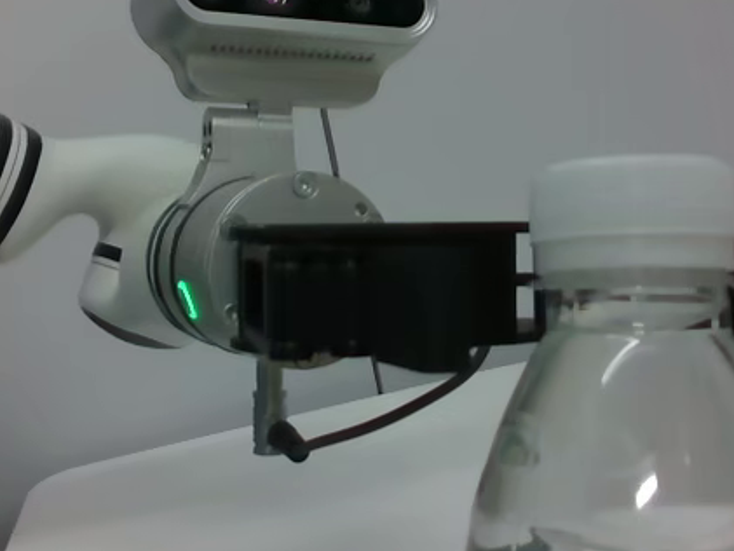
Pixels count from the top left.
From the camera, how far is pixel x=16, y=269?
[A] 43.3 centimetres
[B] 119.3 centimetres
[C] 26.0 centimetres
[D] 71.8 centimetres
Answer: [D]
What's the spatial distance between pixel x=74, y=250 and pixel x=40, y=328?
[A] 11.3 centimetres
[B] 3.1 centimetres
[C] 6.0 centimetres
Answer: [C]
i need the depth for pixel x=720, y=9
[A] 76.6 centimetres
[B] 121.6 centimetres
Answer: [A]
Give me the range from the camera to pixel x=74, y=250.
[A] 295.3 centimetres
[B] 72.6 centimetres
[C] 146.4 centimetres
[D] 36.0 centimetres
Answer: [B]
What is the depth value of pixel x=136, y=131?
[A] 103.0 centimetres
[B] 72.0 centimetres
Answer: [B]
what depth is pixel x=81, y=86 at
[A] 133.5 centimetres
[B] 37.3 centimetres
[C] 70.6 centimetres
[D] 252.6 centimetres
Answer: [C]
